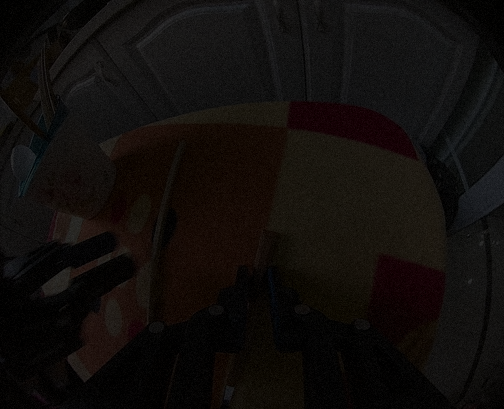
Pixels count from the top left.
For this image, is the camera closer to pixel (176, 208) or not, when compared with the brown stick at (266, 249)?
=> Nope.
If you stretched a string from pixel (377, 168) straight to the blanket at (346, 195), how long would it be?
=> I get 0.041 metres.
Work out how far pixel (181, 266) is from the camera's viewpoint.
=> 0.144 metres.
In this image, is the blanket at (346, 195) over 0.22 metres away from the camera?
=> Nope.
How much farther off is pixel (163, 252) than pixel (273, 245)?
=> By about 0.020 metres.
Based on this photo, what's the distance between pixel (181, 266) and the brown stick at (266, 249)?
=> Best guess: 0.069 metres.
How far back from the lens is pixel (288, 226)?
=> The camera is 0.136 metres from pixel (288, 226).
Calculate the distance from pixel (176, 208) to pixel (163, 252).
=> My estimate is 0.040 metres.
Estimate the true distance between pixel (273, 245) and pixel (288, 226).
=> About 0.017 metres apart.
